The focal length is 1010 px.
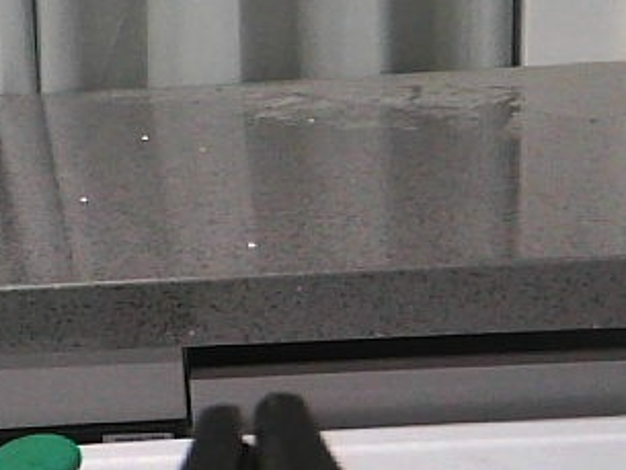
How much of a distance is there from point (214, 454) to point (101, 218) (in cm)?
55.6

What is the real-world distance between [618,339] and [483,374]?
3.05 inches

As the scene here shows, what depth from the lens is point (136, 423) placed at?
56.8cm

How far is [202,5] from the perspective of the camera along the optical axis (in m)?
1.105

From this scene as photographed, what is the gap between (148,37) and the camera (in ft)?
3.719

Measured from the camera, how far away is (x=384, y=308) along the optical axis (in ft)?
1.768

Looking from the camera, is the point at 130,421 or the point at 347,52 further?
the point at 347,52

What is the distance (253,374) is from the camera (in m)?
0.566

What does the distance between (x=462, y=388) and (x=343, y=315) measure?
92mm

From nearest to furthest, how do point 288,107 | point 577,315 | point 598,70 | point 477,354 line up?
point 577,315
point 477,354
point 288,107
point 598,70

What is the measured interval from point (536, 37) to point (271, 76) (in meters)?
0.298

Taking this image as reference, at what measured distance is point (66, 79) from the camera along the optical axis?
1108 mm

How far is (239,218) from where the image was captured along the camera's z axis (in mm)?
629

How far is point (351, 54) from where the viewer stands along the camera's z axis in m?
1.136

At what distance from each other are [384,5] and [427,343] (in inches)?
23.95

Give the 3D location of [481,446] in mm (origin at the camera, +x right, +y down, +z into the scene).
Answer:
(89, 112, 552)

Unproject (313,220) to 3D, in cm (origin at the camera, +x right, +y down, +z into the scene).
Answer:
(0.0, -0.9, 62.3)

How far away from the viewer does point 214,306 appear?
53.3 centimetres

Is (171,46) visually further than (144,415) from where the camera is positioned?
Yes

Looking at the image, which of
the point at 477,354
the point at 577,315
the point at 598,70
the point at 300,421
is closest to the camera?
the point at 300,421

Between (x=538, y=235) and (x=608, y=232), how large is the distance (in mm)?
38

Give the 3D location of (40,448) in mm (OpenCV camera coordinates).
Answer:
(-112, 87, 411)

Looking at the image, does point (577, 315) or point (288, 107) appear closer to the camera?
point (577, 315)
